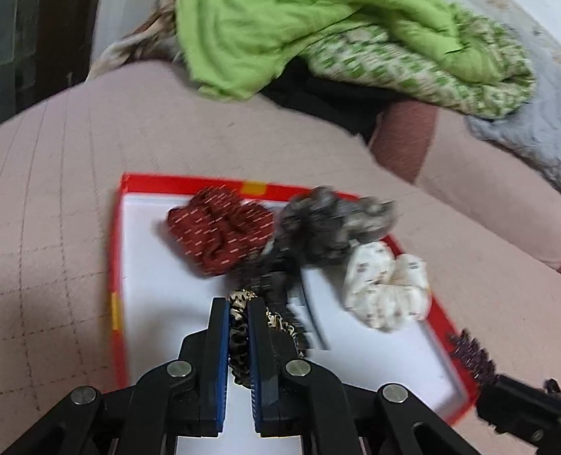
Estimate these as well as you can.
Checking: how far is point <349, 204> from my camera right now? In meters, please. 0.251
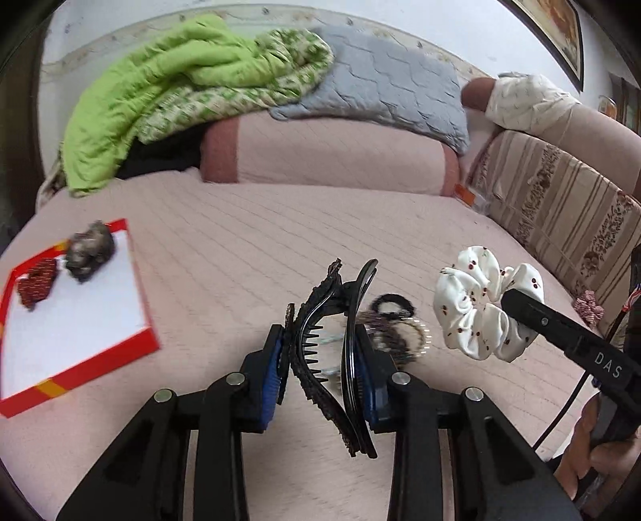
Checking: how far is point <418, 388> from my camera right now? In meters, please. 0.071
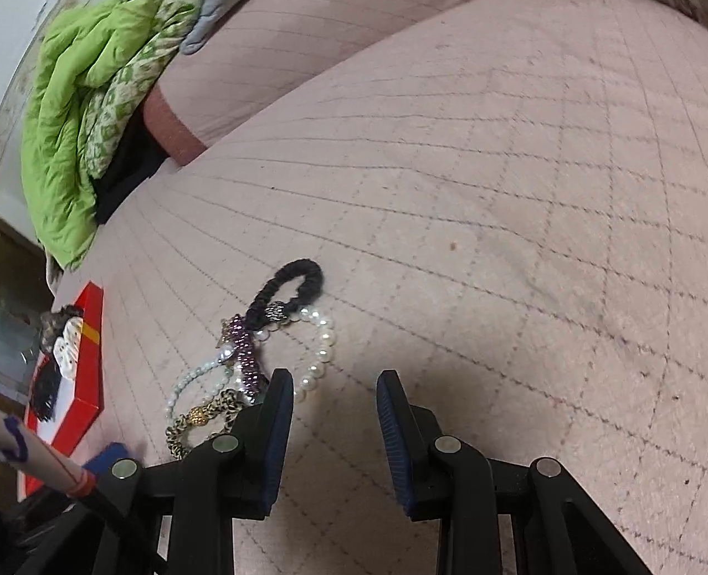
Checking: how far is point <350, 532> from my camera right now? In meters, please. 0.118
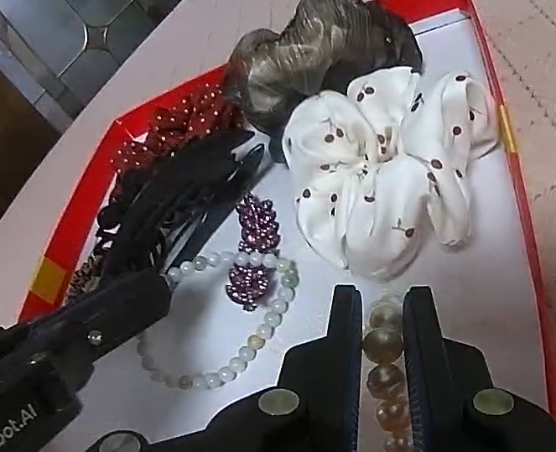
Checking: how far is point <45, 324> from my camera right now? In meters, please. 0.165
